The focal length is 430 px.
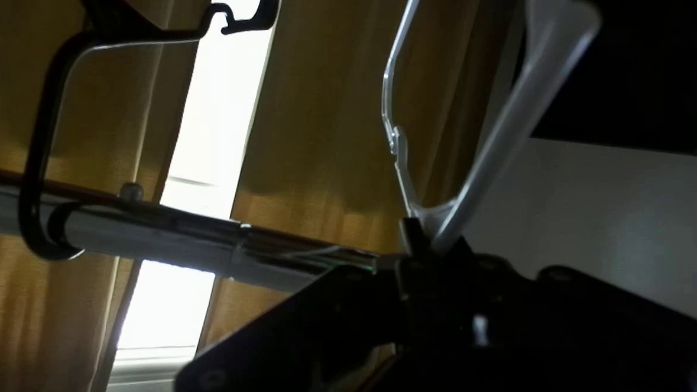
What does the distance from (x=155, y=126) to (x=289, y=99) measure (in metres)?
0.362

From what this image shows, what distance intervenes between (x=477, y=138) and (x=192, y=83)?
1.060m

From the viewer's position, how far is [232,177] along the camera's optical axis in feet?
3.924

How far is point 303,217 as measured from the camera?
4.230 feet

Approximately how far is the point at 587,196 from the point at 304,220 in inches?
41.40

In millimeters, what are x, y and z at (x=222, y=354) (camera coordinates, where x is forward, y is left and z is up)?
(89, 26, -33)

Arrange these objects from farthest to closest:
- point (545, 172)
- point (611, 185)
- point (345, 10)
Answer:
point (545, 172), point (611, 185), point (345, 10)

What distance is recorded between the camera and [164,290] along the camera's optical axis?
1368mm

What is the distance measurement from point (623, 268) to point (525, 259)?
0.333 meters

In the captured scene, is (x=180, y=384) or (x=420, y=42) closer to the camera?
(x=180, y=384)

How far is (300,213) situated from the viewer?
128.1 cm

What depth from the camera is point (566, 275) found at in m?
0.118

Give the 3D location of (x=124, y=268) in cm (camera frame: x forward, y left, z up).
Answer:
(108.4, 56.2, -18.1)

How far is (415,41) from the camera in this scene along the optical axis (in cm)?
142.6

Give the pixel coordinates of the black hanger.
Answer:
(114, 25)

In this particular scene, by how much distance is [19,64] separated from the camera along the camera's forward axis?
33.65 inches

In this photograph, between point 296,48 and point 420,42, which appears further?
point 420,42

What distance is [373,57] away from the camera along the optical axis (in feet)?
4.263

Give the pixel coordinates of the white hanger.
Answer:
(504, 136)
